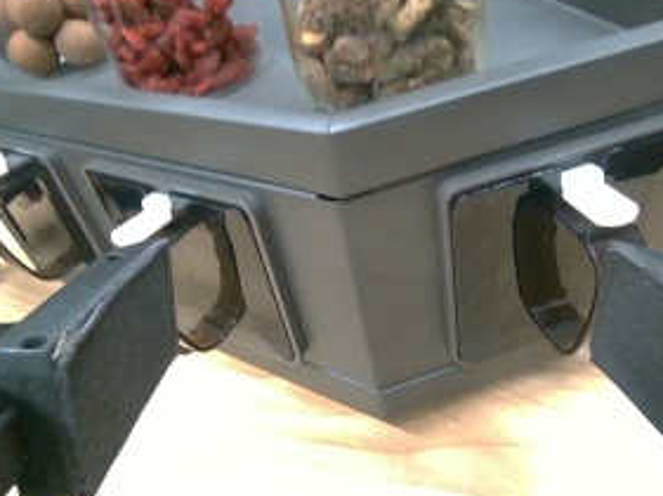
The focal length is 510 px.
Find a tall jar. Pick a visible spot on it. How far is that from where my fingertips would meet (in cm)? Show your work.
Where the fingertips would meet: pixel (379, 259), depth ≈ 11.2 cm
Tall jar: pixel (383, 3), depth ≈ 13.7 cm
Ahead = object depth − fingertip depth = 13.7 − 11.2 = 2.5 cm
Right of the fingertips ≈ 0.3 cm
Down from the fingertips ≈ -6.7 cm
Distance = √(ahead² + right² + down²) = √(2.5² + 0.3² + (-6.7)²) = 7.2 cm
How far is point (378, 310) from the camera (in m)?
0.167
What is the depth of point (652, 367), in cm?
8.1
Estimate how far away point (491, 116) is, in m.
0.134
